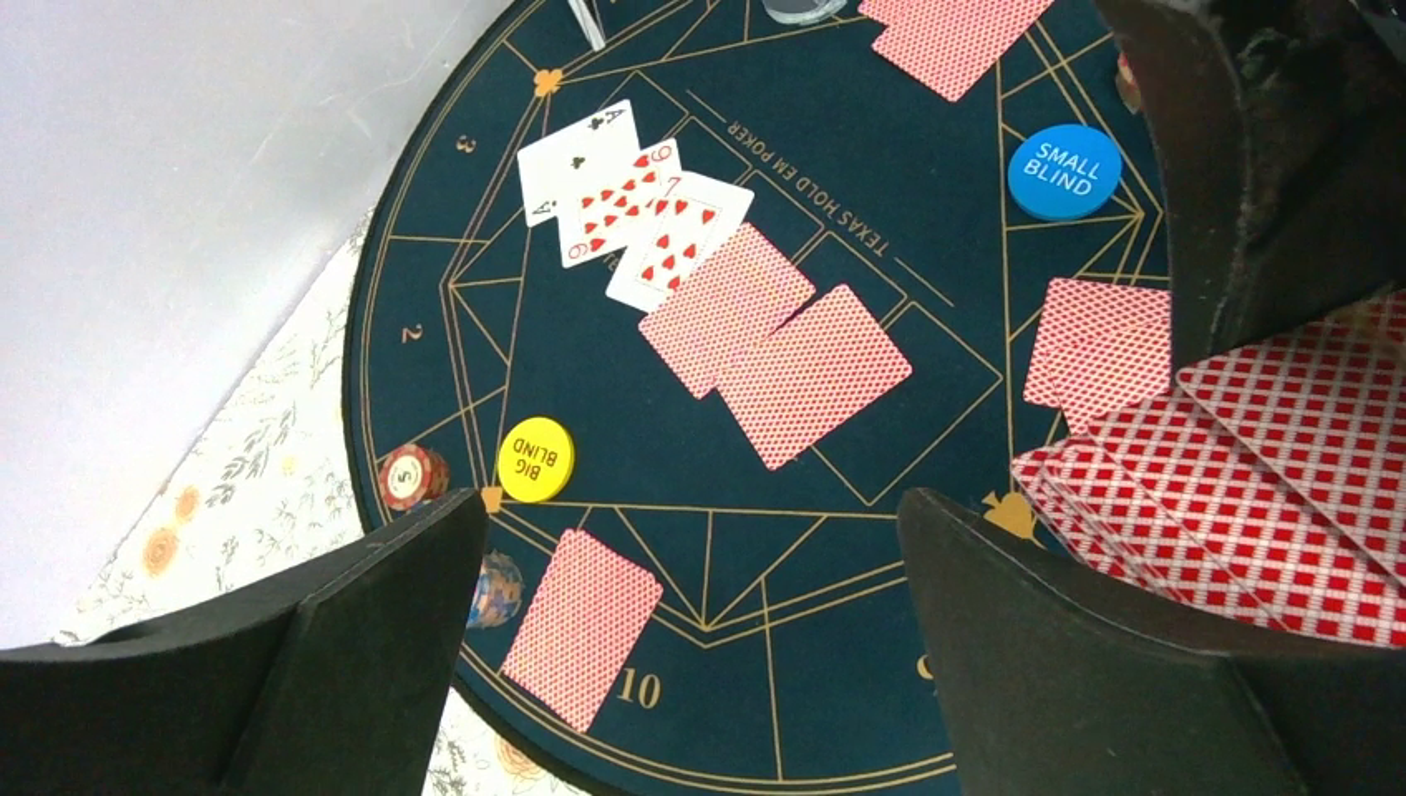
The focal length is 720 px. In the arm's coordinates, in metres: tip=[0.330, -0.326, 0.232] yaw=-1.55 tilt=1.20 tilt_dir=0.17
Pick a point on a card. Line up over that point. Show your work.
Card: at (700, 214)
Where the gripper would land: (862, 567)
Gap right in the picture ~ -0.082 m
Gap up in the picture ~ 0.205 m
Picture right, in the arm's axes = (cos(yaw), sin(yaw)) = (cos(-1.55), sin(-1.55)) = (0.021, -1.000)
Picture up, in the arm's axes = (-sin(yaw), cos(yaw)) = (1.000, 0.021)
Move = gap right * picture right + gap up * picture up = -0.082 * (0.021, -1.000) + 0.205 * (1.000, 0.021) = (0.203, 0.086) m
Target = tip + move = (0.330, -0.326) + (0.203, 0.086) = (0.533, -0.240) m
Length of the move = sqrt(0.203**2 + 0.086**2) = 0.220 m
Lined up before the move (within 0.02 m)? 0.220 >= 0.02, so no
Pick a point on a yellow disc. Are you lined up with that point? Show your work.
Yellow disc: at (534, 455)
Where the gripper would land: (862, 567)
Gap right in the picture ~ -0.187 m
Gap up in the picture ~ 0.069 m
Picture right, in the arm's axes = (cos(yaw), sin(yaw)) = (cos(-1.55), sin(-1.55)) = (0.021, -1.000)
Picture up, in the arm's axes = (-sin(yaw), cos(yaw)) = (1.000, 0.021)
Move = gap right * picture right + gap up * picture up = -0.187 * (0.021, -1.000) + 0.069 * (1.000, 0.021) = (0.065, 0.188) m
Target = tip + move = (0.330, -0.326) + (0.065, 0.188) = (0.395, -0.138) m
Length of the move = sqrt(0.065**2 + 0.188**2) = 0.199 m
Lined up (within 0.02 m)? 0.199 >= 0.02, so no
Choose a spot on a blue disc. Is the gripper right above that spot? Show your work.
Blue disc: at (1066, 165)
Where the gripper would land: (862, 567)
Gap right in the picture ~ 0.113 m
Gap up in the picture ~ 0.189 m
Picture right, in the arm's axes = (cos(yaw), sin(yaw)) = (cos(-1.55), sin(-1.55)) = (0.021, -1.000)
Picture up, in the arm's axes = (-sin(yaw), cos(yaw)) = (1.000, 0.021)
Move = gap right * picture right + gap up * picture up = 0.113 * (0.021, -1.000) + 0.189 * (1.000, 0.021) = (0.191, -0.109) m
Target = tip + move = (0.330, -0.326) + (0.191, -0.109) = (0.521, -0.435) m
Length of the move = sqrt(0.191**2 + (-0.109)**2) = 0.220 m
Lined up (within 0.02 m)? 0.220 >= 0.02, so no
